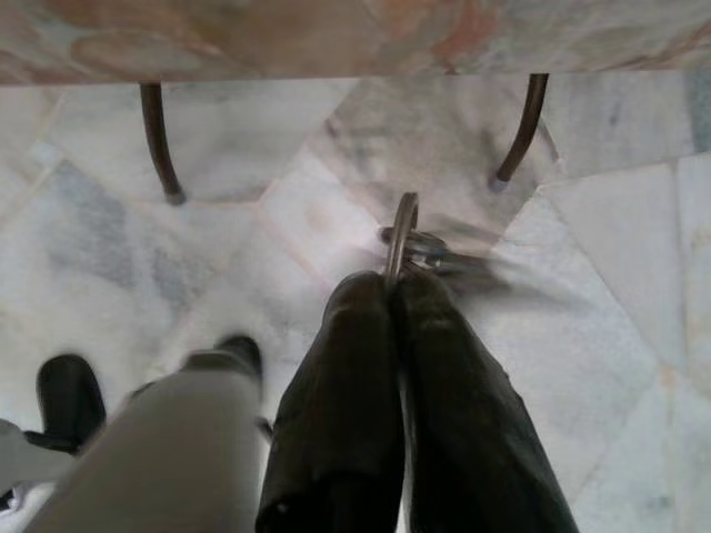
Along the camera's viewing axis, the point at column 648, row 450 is 0.701 metres out.
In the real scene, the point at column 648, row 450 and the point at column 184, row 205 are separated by 0.805 metres, point to point.
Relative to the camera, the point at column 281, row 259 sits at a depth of 0.644 metres.
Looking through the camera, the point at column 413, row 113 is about 0.686 metres away.
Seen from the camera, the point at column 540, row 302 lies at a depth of 0.687 metres.
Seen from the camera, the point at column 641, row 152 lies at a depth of 0.733 metres.
